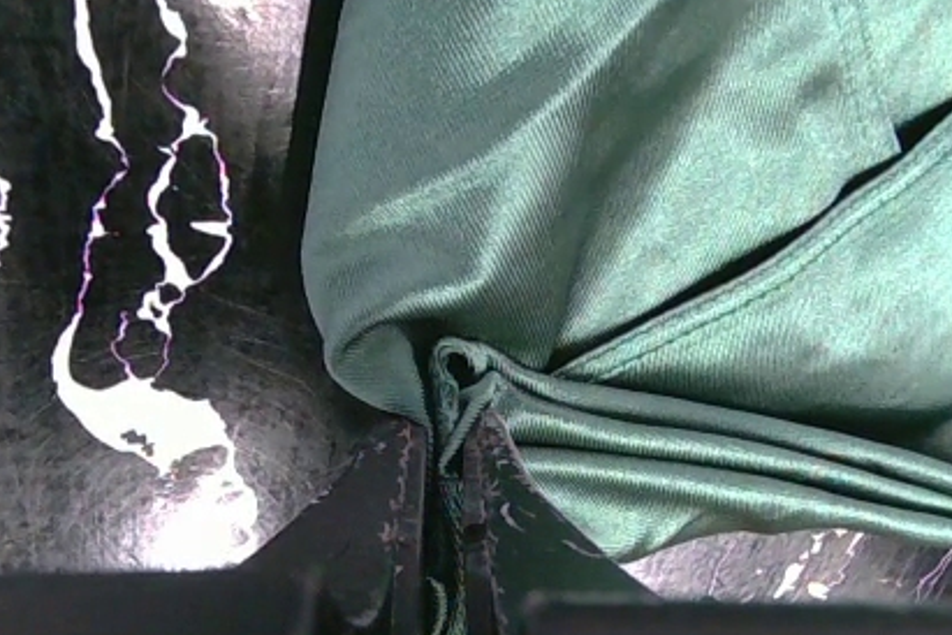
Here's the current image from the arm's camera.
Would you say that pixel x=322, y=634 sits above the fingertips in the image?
no

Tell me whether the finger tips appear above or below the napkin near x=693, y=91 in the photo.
below

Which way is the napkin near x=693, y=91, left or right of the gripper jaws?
right

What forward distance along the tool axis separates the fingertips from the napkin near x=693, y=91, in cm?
about 4.3 cm

